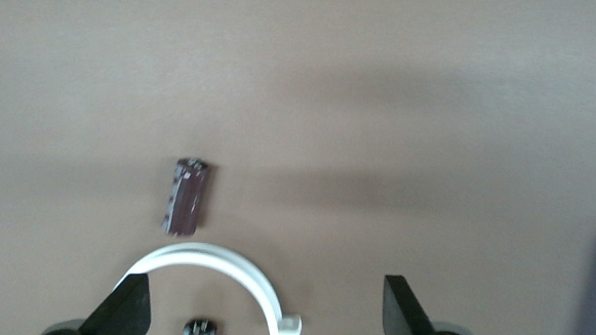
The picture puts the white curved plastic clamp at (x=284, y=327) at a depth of 36 cm.
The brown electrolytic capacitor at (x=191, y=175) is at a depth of 33 cm.
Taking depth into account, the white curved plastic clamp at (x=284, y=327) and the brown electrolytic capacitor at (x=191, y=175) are 16 cm apart.
